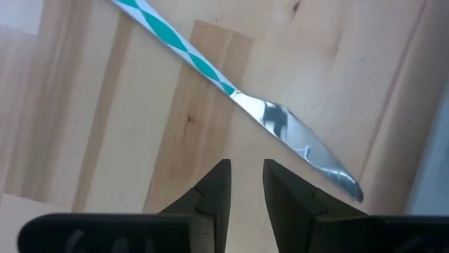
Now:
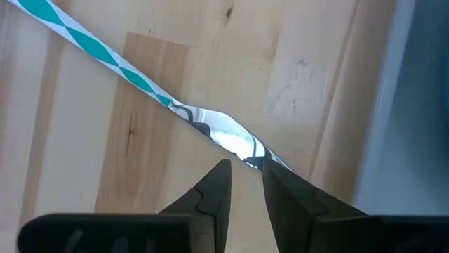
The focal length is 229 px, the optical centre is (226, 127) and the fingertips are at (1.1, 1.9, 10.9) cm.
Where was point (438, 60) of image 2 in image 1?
out of view
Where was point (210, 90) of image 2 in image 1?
[271, 82]
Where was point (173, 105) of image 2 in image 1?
[236, 95]
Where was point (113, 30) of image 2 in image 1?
[182, 17]
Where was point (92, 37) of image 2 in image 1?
[164, 22]
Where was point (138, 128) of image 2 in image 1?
[197, 116]
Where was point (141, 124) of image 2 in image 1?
[200, 111]
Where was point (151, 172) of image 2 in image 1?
[206, 161]
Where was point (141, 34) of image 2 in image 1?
[209, 23]
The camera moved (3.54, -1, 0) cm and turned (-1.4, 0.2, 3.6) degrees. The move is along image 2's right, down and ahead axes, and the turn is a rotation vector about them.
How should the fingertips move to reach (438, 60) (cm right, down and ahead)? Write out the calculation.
Same point in image 1: out of view, so can't triangulate
Depth ≈ 14.5 cm
Right of the camera ≈ 13.6 cm
Down from the camera ≈ -4.3 cm
From the fingertips = (right, down, depth) − fingertips = (13.6, -4.3, 14.5) − (1.1, 1.9, 10.9) = (12.5, -6.2, 3.6) cm
Would closing now pinch that exact spot? no
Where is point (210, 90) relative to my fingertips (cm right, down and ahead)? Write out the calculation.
Same point in image 1: (271, 82)
Lens distortion: small
Corrected for the turn = (271, 82) rotated by (1.4, -0.2, -3.6) degrees = (267, 73)
Disparity in x = 267 − 210 = 57 px
Pixels from centre = 267 − 226 = 41 px
Depth = (focal length × move right − pixels from centre × move ahead) / disparity = (229 × 3.54 − 41 × 0) / 57 = (810.66 − 0) / 57 = 810.66 / 57 = 14.2 cm
Right of the camera = (x − centre x) × depth / focal length = (210 − 226) × 14.2 / 229 = -1.0 cm
Down from the camera = (y − centre y) × depth / focal length = (90 − 127) × 14.2 / 229 = -2.3 cm
From the fingertips = (right, down, depth) − fingertips = (-1.0, -2.3, 14.2) − (1.1, 1.9, 10.9) = (-2.1, -4.2, 3.3) cm
Would closing now pinch that exact spot? no
